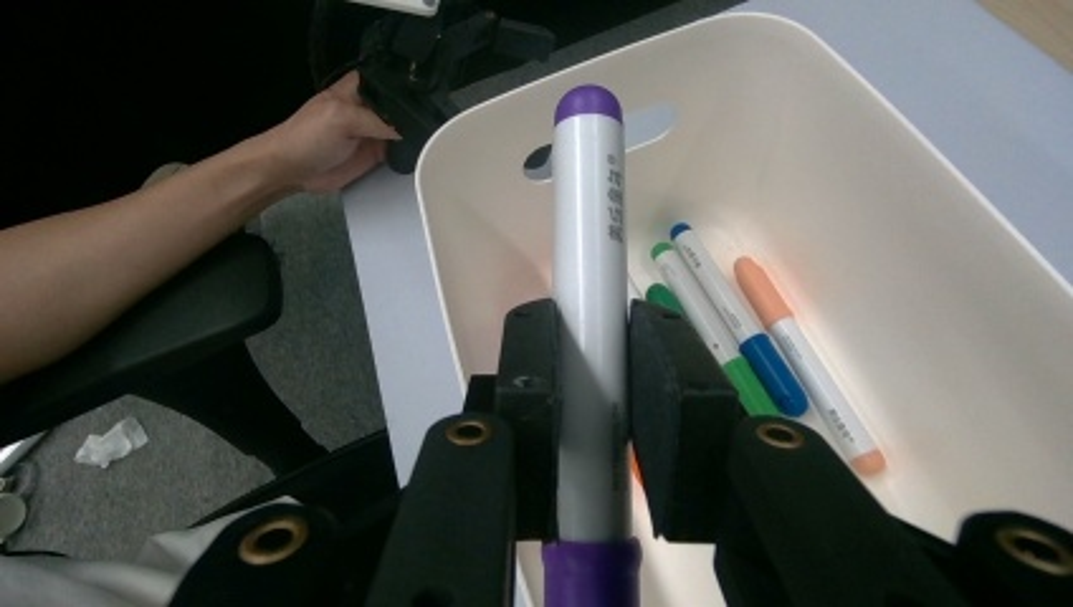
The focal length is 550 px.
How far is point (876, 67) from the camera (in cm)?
41.4
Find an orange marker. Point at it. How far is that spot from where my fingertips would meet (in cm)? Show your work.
Where the fingertips would meet: at (579, 335), depth ≈ 11.2 cm
Orange marker: at (854, 441), depth ≈ 27.1 cm
Forward = object depth - fingertip depth = 27.1 - 11.2 = 15.9 cm
Right of the fingertips ≈ 14.9 cm
Down from the fingertips ≈ 6.2 cm
Distance = √(forward² + right² + down²) = √(15.9² + 14.9² + 6.2²) = 22.7 cm
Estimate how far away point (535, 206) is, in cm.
30.8
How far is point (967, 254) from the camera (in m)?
0.195
